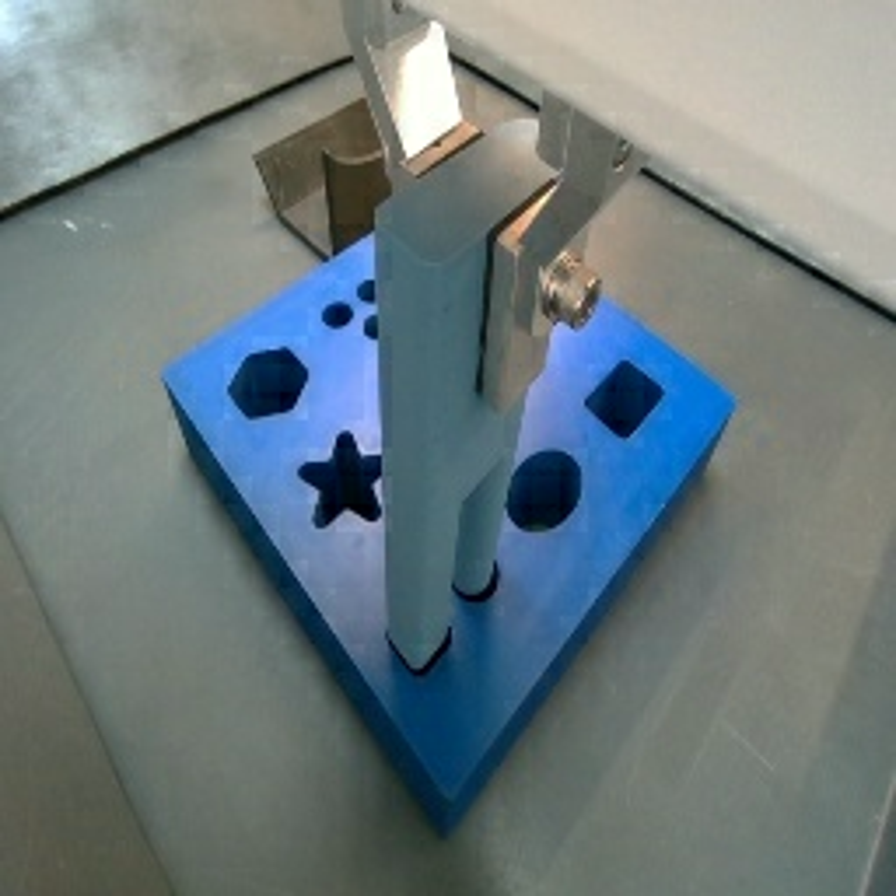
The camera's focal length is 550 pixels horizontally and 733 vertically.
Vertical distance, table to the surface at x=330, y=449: 0.048 m
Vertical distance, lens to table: 0.260 m
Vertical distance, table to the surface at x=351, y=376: 0.048 m
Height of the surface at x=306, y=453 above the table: 0.048 m
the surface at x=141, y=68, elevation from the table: 0.043 m
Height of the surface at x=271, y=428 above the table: 0.048 m
